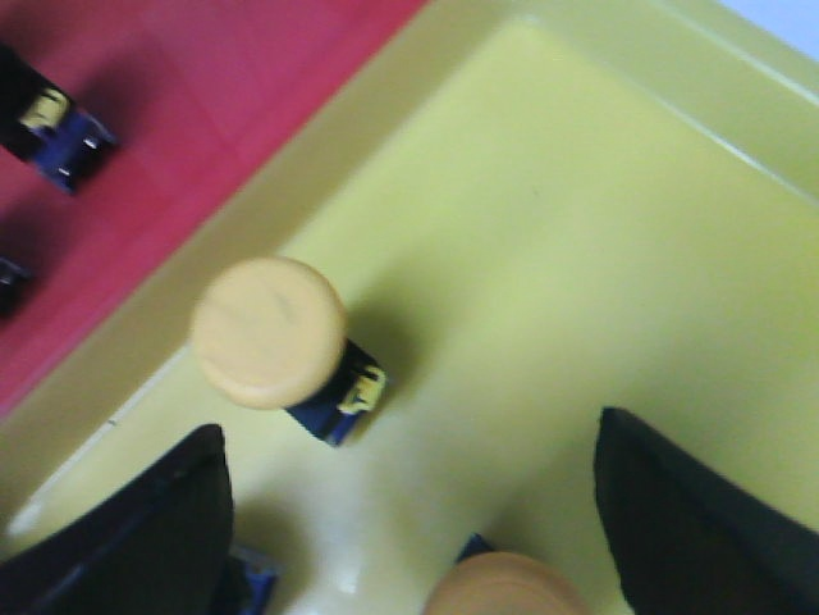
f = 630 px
Question: With the yellow plastic tray at column 553, row 204 as the destination, does the yellow mushroom-head push button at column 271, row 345 travel closer to the camera or farther from the camera?
Answer: Farther.

Question: Which direction, right or left, gets the yellow mushroom-head push button over to the yellow plastic tray at column 553, row 204?
Answer: Right.

Question: To steer the gripper away from the yellow plastic tray at column 553, row 204, which vertical direction in the image is correct?
Answer: Down.

Question: If the yellow mushroom-head push button were slid to the yellow plastic tray at column 553, row 204, which way would it move in the image, down or up?
Answer: Up.

